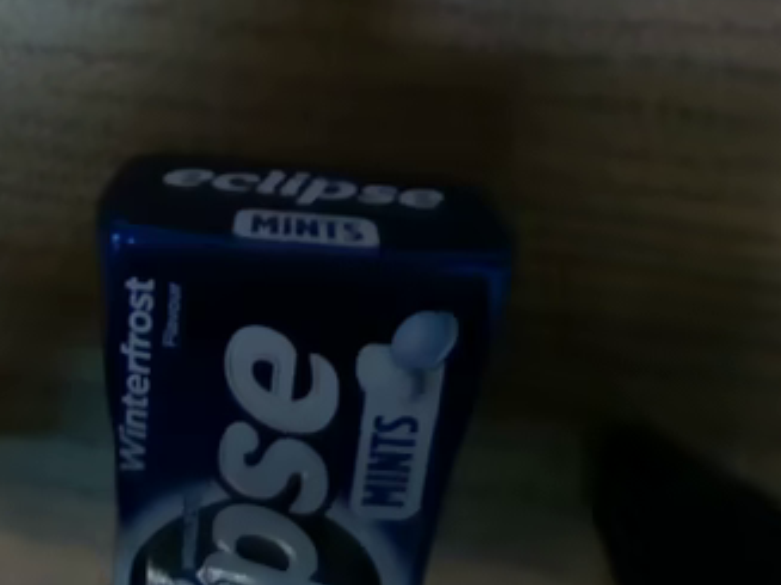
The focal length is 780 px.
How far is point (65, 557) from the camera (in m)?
0.106
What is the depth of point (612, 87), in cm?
8.2
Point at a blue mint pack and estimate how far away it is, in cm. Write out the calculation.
Pixel: (311, 282)
Opposite edges: (108, 378), (481, 378)
Span in the image = 481 - 108 = 373 px
Actual span ~ 3.4 cm
Depth = focal length * actual span / span in the image = 780 * 3.4 / 373 = 7.1 cm
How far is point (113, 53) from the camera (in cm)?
8.4
